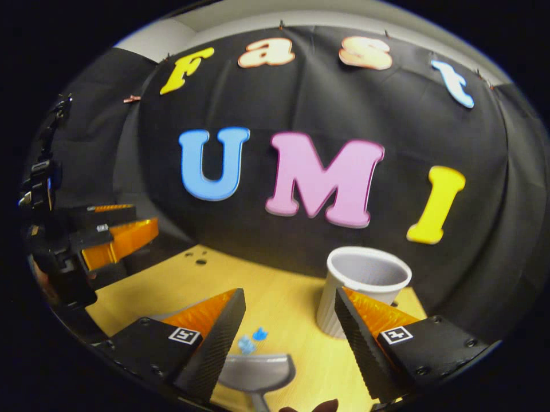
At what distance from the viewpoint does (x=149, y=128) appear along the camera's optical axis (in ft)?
1.738

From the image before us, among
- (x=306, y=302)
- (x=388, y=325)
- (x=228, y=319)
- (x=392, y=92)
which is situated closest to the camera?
(x=388, y=325)

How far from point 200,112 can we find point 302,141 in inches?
15.73

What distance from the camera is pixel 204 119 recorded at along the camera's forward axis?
550 mm

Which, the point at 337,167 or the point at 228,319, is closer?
the point at 228,319

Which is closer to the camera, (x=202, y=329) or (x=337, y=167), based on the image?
(x=202, y=329)

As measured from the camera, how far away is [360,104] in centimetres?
39.1

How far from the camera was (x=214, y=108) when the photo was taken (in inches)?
20.77

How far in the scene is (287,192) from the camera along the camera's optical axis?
1.743 ft

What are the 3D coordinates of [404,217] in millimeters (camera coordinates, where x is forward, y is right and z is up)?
(448, 384, -38)

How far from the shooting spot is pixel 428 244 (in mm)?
435

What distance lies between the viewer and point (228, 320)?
95mm

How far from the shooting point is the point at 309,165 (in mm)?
484

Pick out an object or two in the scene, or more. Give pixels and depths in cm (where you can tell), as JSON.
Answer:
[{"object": "white ribbed garbage bin", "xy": [365, 280]}, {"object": "dustpan", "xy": [257, 370]}, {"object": "blue scraps", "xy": [246, 345], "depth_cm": 31.6}]

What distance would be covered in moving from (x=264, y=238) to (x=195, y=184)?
1.085 ft

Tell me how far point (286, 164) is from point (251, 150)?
0.123m

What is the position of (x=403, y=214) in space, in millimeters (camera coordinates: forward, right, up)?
(447, 377, -26)

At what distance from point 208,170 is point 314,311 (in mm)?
640
